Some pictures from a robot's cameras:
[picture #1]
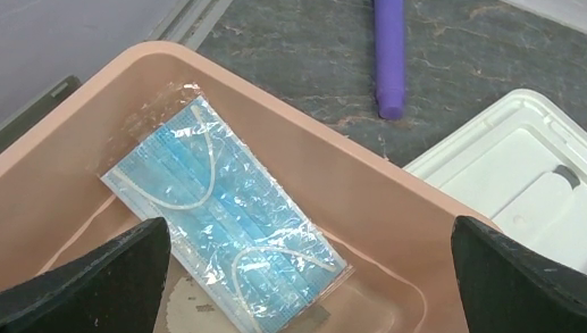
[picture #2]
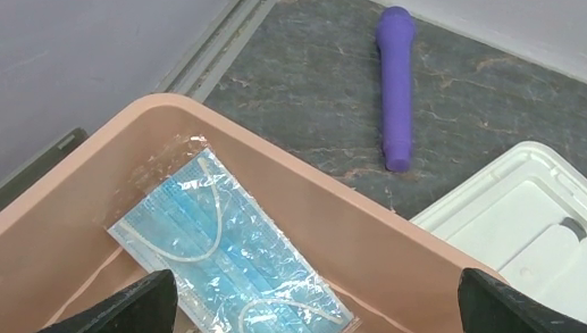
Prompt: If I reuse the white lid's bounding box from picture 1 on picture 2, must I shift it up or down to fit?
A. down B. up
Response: A

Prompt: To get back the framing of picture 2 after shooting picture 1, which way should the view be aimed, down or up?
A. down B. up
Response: B

